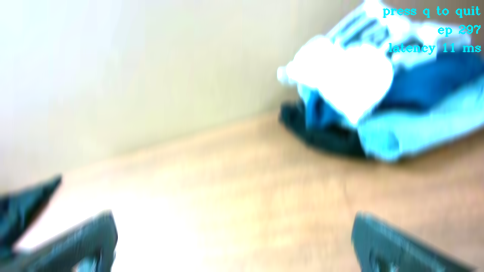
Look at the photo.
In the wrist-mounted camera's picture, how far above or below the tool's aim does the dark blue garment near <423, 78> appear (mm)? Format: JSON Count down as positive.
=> {"down_mm": -6}
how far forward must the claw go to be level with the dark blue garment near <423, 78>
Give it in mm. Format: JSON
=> {"result_mm": 253}
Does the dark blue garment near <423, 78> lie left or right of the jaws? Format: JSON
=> {"result": "right"}
